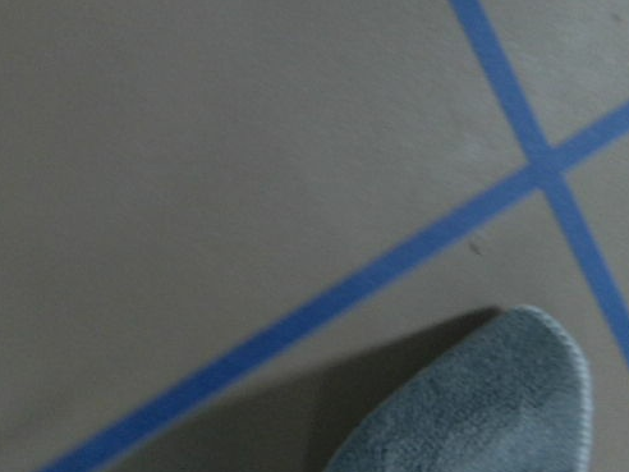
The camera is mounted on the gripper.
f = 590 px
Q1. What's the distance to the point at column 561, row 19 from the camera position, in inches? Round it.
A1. Estimated at 8 inches.

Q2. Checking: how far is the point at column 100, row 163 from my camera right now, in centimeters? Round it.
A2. Close to 18 centimeters.

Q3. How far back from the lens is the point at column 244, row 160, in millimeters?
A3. Depth: 193 millimeters.

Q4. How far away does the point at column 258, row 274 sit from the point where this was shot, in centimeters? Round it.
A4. It's about 20 centimeters away.

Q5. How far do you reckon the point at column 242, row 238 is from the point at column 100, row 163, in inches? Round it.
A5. I'd say 2 inches.

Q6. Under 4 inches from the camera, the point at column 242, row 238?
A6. Nope

